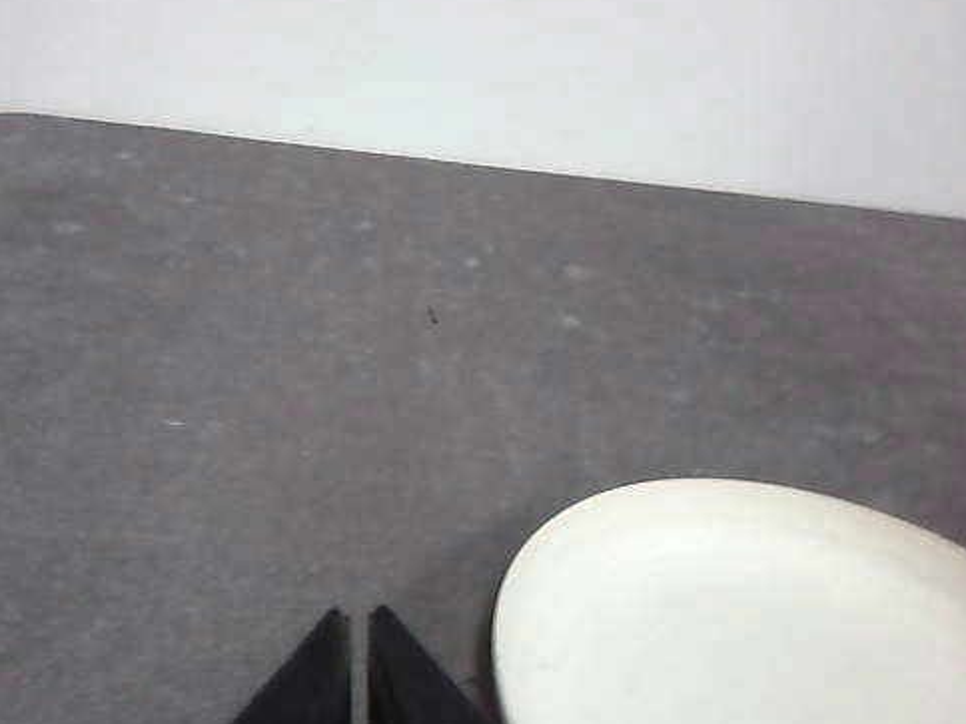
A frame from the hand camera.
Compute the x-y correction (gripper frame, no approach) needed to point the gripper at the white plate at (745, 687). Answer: Right by 12.1 centimetres, then down by 11.0 centimetres
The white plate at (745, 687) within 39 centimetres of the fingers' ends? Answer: Yes
